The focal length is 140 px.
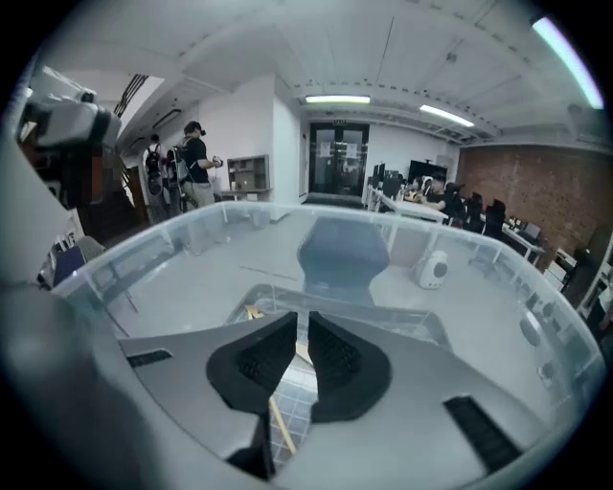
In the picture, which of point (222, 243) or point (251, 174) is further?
point (251, 174)

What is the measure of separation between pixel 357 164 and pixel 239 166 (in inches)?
134.48

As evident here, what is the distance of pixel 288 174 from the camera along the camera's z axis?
9.995ft

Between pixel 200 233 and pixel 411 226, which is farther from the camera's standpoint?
pixel 200 233

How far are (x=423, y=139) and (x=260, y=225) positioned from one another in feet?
17.717

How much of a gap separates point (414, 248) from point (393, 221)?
0.209 ft

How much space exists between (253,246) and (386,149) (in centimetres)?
482.9

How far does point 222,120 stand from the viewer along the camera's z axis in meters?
2.099

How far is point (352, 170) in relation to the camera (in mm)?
4173

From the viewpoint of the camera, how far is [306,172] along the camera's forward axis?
14.501 ft

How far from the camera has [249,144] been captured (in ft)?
7.400

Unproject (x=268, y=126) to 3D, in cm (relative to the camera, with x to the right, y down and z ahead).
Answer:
(-67.2, -199.4, 206.1)

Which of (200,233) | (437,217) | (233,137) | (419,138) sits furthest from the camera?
(419,138)

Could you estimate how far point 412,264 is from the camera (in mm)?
230

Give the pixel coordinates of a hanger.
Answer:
(281, 427)

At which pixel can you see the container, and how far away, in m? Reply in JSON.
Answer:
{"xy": [192, 229], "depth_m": 0.226}

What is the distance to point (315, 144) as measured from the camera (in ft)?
13.325

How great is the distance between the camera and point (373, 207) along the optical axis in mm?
3105

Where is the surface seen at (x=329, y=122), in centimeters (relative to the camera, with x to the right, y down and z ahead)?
(68.6, -366.8, 367.6)
